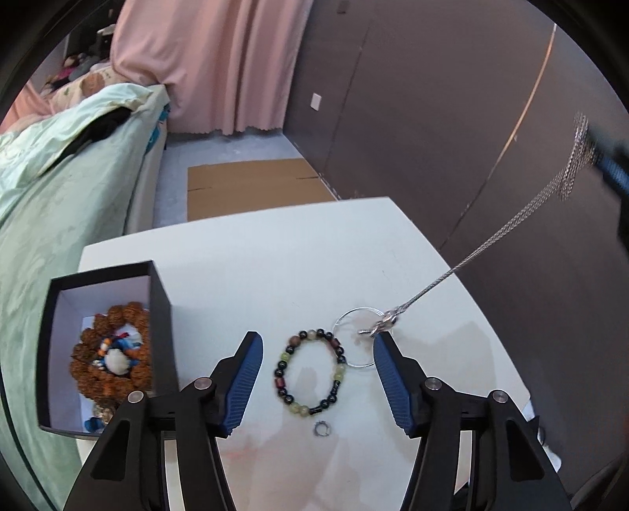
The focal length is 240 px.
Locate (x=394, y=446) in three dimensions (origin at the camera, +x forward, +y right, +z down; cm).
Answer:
(14.8, 6.1, 13.6)

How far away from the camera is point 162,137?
0.921 m

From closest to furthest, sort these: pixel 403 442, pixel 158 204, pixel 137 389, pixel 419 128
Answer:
pixel 137 389
pixel 403 442
pixel 419 128
pixel 158 204

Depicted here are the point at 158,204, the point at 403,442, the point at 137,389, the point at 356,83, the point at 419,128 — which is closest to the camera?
the point at 137,389

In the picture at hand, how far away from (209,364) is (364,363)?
12.5 centimetres

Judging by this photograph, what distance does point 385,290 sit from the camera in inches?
9.63

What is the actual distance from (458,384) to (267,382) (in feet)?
0.586

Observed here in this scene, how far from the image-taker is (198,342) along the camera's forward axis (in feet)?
0.559

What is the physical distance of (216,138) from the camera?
1.336 metres

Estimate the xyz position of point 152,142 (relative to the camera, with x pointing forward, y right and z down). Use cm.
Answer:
(67.5, -63.2, -50.5)

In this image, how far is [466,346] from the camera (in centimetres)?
21.7

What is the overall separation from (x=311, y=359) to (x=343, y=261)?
11.3 cm

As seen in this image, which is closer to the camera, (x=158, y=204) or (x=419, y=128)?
(x=419, y=128)

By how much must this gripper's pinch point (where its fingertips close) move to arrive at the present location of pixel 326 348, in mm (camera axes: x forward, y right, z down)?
(63, 8, 27)

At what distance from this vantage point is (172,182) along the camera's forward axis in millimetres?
970

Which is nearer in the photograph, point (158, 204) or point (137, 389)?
point (137, 389)

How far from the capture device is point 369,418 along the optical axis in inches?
6.36

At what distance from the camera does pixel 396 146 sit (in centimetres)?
72.0

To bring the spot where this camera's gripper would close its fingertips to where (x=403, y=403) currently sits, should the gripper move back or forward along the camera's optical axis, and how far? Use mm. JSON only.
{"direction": "back", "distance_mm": 59}

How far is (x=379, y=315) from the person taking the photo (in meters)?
0.224

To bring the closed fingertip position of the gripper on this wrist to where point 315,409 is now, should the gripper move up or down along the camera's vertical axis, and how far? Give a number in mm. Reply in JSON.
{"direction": "down", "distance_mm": 65}

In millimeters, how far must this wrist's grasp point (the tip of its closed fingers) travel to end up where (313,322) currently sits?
76

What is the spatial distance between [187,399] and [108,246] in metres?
0.243

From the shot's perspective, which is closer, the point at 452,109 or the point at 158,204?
the point at 452,109

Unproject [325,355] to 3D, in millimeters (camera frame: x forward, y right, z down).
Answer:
(190, 7, 67)

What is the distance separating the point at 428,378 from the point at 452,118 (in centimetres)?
71.9

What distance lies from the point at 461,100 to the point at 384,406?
729 millimetres
